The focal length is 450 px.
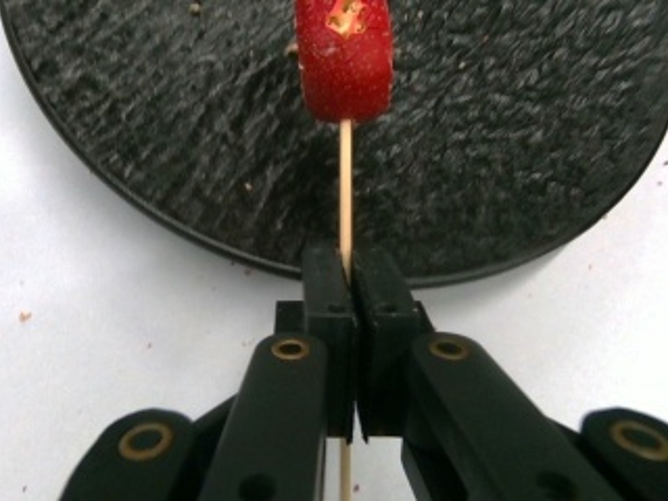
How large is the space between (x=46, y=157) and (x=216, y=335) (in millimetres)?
72

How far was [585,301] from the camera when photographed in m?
0.148

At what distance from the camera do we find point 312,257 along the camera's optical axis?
10.2 cm

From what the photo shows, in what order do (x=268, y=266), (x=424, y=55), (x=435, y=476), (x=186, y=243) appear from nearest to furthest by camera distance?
(x=435, y=476)
(x=268, y=266)
(x=186, y=243)
(x=424, y=55)

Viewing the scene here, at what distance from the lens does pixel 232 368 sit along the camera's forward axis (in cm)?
12.2

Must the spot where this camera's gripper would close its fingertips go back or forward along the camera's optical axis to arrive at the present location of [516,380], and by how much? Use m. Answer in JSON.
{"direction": "forward", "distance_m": 0.023}

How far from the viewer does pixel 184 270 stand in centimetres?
12.6

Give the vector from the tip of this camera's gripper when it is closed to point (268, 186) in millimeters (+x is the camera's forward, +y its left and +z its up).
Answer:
(5, 18, 24)

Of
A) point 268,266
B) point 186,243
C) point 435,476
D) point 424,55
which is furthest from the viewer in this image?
point 424,55

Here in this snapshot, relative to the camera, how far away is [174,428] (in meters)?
0.058

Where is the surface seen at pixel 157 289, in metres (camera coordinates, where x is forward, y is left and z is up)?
(0.123, 0.050, -0.011)

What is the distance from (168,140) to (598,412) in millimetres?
107

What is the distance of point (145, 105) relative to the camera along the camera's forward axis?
0.385 feet

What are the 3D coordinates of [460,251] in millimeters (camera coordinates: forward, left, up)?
(121, -32, 0)

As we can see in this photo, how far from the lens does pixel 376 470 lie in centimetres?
11.1

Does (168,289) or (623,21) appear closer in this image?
(168,289)

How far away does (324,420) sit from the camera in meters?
0.060

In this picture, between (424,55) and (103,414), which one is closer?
(103,414)

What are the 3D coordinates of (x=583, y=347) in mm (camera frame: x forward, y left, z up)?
(144, -75, -30)

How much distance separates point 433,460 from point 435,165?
3.41 inches

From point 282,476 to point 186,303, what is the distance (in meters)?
0.084

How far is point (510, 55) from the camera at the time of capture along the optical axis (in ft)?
0.501

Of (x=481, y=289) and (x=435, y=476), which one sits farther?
(x=481, y=289)

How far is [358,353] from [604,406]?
9.9 cm

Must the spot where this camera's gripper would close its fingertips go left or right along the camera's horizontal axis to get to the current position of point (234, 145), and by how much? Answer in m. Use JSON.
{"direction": "left", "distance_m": 0.027}

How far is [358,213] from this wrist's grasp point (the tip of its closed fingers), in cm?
2.0

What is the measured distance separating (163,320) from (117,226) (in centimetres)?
3.0
